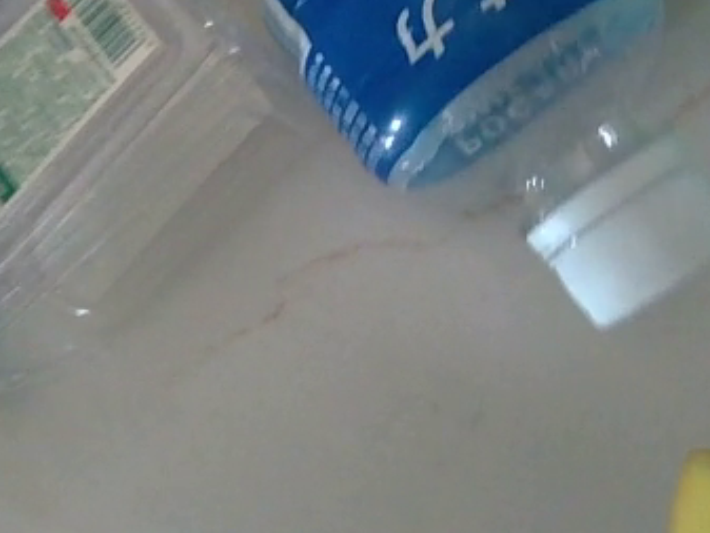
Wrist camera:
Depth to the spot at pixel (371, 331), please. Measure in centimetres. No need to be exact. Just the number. 20
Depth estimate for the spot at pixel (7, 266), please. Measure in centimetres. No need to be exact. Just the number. 15
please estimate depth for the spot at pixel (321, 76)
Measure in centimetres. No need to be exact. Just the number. 15
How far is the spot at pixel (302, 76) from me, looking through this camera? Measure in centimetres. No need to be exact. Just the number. 15
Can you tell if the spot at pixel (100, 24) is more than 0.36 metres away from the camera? no
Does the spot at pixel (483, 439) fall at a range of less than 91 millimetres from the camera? no
